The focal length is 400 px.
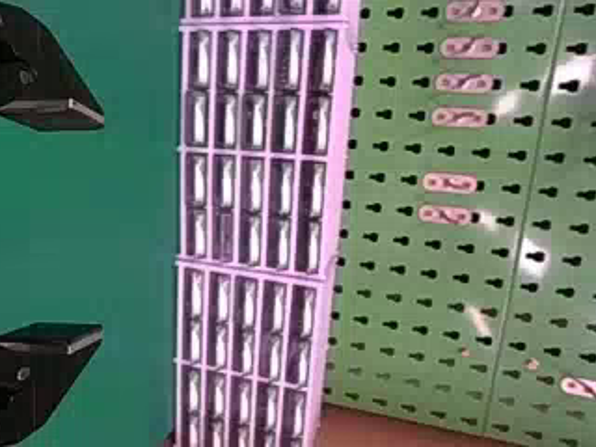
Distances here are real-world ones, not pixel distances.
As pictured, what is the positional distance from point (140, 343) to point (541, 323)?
23.74 inches

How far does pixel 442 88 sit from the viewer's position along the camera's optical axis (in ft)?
2.02

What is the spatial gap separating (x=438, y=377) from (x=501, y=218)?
0.28 m

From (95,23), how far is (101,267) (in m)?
0.26

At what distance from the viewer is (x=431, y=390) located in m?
0.69

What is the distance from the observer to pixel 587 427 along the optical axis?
645mm

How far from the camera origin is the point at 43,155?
1.194 feet

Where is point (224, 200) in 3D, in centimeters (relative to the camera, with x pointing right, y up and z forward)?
(-10.4, 3.3, 56.3)

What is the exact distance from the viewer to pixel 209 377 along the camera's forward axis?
0.62 metres

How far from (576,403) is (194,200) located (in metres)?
0.67

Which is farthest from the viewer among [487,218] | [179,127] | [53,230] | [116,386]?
[487,218]

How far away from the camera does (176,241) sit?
594 mm

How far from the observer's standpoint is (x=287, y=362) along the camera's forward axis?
577 millimetres

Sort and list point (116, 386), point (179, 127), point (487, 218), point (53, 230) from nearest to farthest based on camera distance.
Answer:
point (53, 230) → point (116, 386) → point (179, 127) → point (487, 218)

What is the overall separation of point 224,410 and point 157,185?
1.190 ft

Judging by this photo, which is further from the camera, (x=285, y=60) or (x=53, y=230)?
(x=285, y=60)

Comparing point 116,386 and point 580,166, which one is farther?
point 580,166

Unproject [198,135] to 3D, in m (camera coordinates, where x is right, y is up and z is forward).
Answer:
(-0.139, 0.123, 0.552)

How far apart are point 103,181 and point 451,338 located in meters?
0.58

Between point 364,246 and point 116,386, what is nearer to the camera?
point 116,386

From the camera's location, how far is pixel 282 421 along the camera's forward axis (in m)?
0.60

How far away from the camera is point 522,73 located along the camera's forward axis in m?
0.59

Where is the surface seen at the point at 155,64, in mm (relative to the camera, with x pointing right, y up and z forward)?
(-180, 201, 498)
